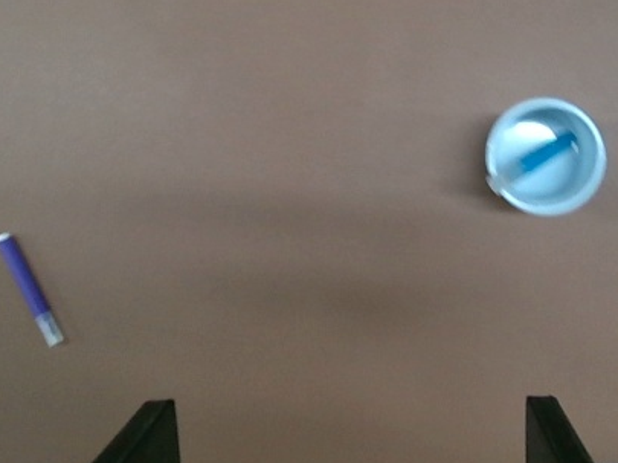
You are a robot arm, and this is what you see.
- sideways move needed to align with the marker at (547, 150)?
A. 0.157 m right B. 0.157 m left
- A. 0.157 m right
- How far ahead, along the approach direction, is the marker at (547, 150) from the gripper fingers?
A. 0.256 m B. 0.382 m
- B. 0.382 m
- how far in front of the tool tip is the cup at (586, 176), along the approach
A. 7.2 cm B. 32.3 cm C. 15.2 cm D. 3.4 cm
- B. 32.3 cm
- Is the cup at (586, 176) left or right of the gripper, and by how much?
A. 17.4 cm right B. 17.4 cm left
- A. 17.4 cm right
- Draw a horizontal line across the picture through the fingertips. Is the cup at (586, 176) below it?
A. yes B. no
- B. no
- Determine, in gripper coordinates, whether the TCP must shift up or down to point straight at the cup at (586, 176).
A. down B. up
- B. up
